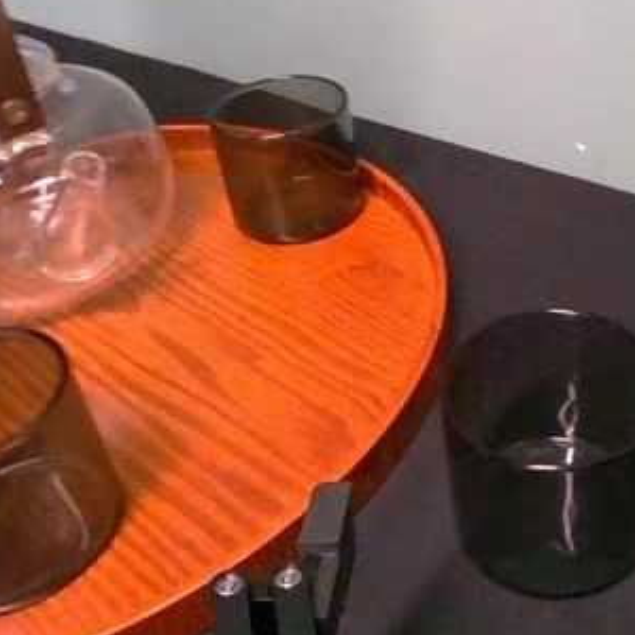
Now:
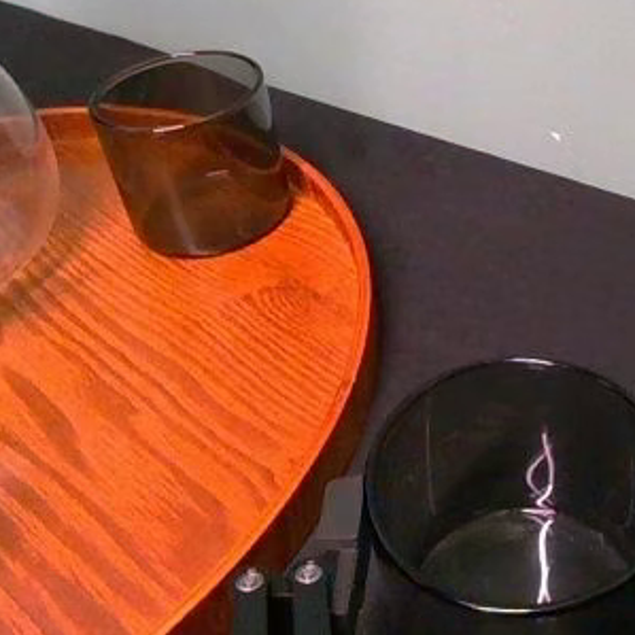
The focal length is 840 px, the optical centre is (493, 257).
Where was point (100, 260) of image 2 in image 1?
[210, 246]
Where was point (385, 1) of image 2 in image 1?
[436, 36]
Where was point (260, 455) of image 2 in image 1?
[366, 386]
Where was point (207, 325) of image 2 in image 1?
[308, 295]
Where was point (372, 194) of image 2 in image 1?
[429, 196]
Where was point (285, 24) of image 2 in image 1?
[345, 56]
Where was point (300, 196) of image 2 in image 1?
[371, 196]
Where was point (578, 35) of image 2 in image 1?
[601, 63]
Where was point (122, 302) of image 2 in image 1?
[234, 279]
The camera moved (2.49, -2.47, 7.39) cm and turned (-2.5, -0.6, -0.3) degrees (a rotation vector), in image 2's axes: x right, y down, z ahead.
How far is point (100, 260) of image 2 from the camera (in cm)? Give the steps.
In image 1: (210, 246)
Lens distortion: small
With the camera's turn undone = (210, 246) rotated by (2.5, 0.6, 0.3) degrees = (219, 208)
Shift in x = 219 - 100 = 119 px
Pixels from centre = 219 - 493 = -274 px
Depth = (focal length · move right - pixels from centre · move ahead) / shift = (840 · 2.49 - (-274) · 7.39) / 119 = (2091.6 - (-2024.86)) / 119 = 4116.46 / 119 = 34.6 cm
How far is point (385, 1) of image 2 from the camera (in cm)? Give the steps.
In image 1: (436, 36)
Lens distortion: small
With the camera's turn undone = (436, 36) rotated by (2.5, 0.6, 0.3) degrees = (445, -4)
Shift in x = 445 - 385 = 60 px
Pixels from centre = 445 - 493 = -48 px
Depth = (focal length · move right - pixels from centre · move ahead) / shift = (840 · 2.49 - (-48) · 7.39) / 60 = (2091.6 - (-354.72)) / 60 = 2446.32 / 60 = 40.8 cm
